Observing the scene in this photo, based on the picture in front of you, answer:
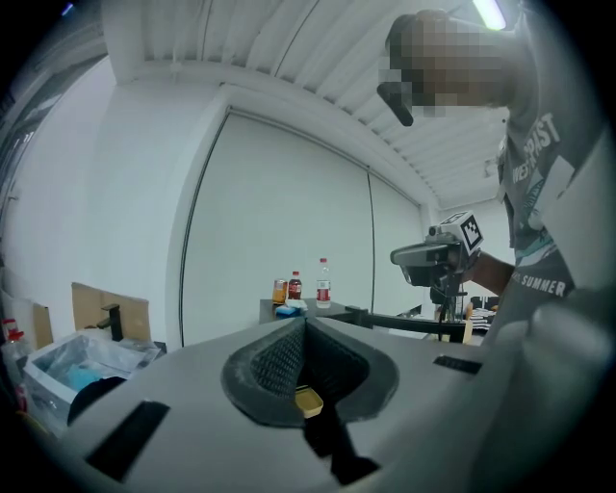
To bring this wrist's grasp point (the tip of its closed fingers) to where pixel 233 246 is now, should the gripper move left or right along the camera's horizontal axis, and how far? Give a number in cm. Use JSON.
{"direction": "left", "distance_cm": 50.3}

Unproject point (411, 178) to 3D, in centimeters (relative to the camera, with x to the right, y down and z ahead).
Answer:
(181.5, -117.7, 206.0)

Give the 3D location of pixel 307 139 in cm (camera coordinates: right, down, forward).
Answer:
(0.9, -114.8, 134.4)

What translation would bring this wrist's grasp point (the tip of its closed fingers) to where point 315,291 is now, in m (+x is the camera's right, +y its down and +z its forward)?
(0.063, 0.322, 1.067)

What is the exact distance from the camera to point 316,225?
125.3cm

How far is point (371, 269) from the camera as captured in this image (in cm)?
155.1

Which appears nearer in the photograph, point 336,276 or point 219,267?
point 219,267

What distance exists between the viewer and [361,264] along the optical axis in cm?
147.9

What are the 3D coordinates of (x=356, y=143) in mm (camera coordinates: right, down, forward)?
(587, -1207, 1450)

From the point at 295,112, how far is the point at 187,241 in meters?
1.458

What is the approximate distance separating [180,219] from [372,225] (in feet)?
5.901

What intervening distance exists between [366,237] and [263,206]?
3.748 ft

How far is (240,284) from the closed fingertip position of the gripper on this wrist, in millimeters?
946

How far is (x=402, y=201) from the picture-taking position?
221.0 cm

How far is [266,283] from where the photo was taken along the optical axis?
99.6cm

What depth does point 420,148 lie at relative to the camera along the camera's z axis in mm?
1595

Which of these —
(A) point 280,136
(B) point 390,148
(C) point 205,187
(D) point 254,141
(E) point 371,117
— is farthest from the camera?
(B) point 390,148

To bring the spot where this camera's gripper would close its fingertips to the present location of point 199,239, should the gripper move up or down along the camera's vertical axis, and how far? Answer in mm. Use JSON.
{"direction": "up", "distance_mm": 100}

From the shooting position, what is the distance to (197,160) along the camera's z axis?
0.728 m

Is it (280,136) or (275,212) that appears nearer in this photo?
(275,212)

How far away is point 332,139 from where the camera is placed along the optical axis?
1.413m

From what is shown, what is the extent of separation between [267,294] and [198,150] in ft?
3.515

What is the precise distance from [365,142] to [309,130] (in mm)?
692

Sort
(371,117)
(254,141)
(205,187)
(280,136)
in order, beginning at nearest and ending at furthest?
(205,187)
(254,141)
(280,136)
(371,117)

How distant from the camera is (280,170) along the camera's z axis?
115.4 centimetres

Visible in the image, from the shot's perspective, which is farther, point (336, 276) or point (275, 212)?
point (336, 276)

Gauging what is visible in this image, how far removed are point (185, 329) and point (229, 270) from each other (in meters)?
0.510
